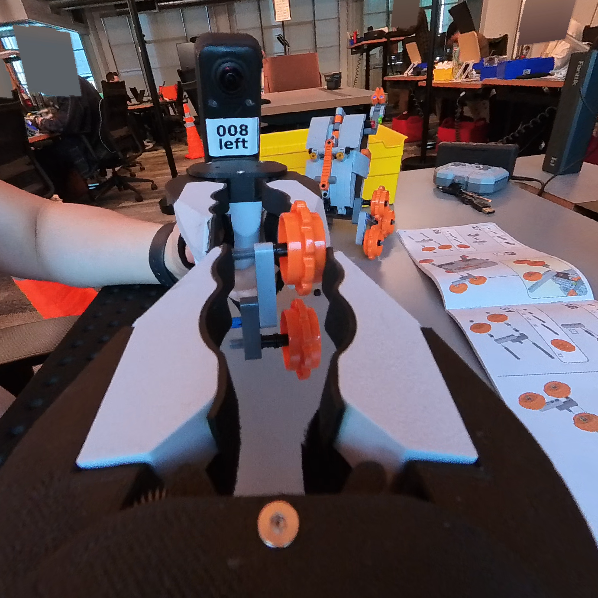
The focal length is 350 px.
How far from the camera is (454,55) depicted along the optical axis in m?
3.298

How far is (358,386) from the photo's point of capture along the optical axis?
77 millimetres

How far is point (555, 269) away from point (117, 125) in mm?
3695

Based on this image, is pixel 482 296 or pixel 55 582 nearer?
pixel 55 582

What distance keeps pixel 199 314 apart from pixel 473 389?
0.227ft

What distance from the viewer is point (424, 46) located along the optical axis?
3.791 m

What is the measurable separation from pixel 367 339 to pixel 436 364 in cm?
1.7

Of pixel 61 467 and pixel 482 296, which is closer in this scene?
pixel 61 467

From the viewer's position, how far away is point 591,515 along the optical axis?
179mm

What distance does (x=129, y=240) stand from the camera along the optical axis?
0.355 meters

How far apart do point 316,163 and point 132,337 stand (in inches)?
14.01

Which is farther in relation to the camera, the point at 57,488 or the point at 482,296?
the point at 482,296

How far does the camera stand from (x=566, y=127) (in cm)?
57.2

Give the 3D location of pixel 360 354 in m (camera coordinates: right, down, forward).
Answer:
(0.015, 0.013, 0.086)

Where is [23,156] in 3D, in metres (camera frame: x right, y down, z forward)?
(-1.785, -0.929, 2.139)

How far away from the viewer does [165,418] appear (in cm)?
7.0

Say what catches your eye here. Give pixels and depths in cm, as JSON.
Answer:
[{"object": "open instruction booklet", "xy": [544, 338], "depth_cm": 27.3}, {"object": "grey controller", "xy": [472, 177], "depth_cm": 54.3}]

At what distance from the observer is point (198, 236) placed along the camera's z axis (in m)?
0.160
